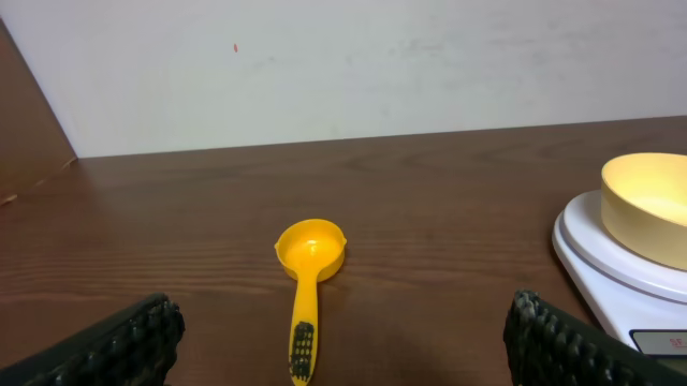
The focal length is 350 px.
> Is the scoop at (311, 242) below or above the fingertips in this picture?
above
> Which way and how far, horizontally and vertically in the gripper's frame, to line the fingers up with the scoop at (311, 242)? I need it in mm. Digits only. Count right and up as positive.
[-35, -129]
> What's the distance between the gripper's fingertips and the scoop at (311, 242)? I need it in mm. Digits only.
262
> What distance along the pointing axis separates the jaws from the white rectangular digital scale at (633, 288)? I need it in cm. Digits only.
13.2
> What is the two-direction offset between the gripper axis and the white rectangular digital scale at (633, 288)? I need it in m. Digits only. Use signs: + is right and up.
[0.217, -0.108]
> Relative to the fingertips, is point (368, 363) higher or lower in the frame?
lower
